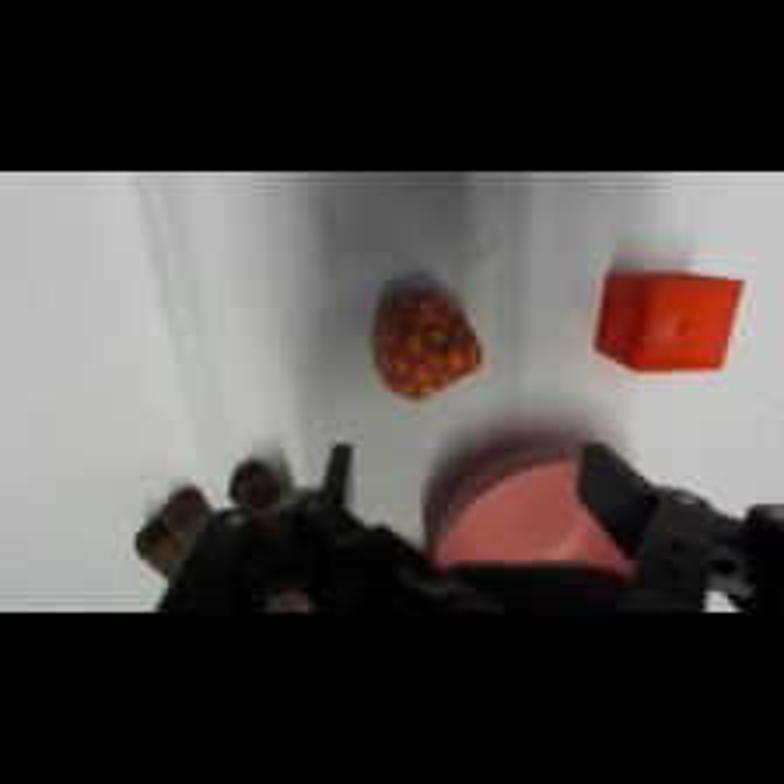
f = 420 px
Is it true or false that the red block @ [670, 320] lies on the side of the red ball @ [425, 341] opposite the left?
true
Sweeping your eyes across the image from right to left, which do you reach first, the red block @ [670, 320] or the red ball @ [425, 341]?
the red block
